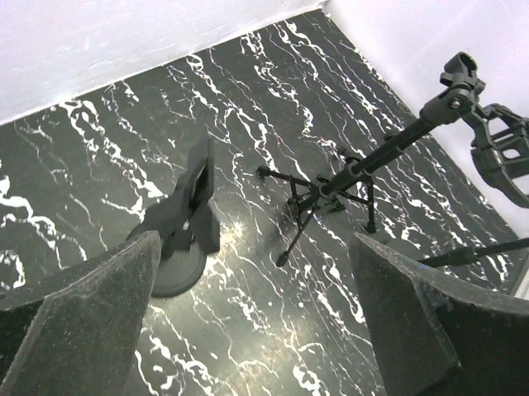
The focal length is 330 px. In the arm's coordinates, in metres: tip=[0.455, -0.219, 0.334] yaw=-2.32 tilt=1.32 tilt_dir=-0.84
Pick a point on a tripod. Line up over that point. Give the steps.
Tripod: pixel (456, 103)
Spot straight below the gripper: (173, 308)
Offset right in the picture ≈ 0.170 m
Offset up in the picture ≈ 0.133 m
Picture right, in the arm's axes = (cos(yaw), sin(yaw)) = (cos(-2.32), sin(-2.32)) = (-0.681, -0.732)
Picture up, in the arm's axes = (-sin(yaw), cos(yaw)) = (0.732, -0.681)
Move = offset right * picture right + offset up * picture up = 0.170 * (-0.681, -0.732) + 0.133 * (0.732, -0.681) = (-0.018, -0.215) m
Goal = tip + move = (0.455, -0.219) + (-0.018, -0.215) = (0.437, -0.434) m
Length of the move = sqrt((-0.018)^2 + (-0.215)^2) = 0.216 m
Lined up already (within 0.02 m)? 0.216 >= 0.02, so no
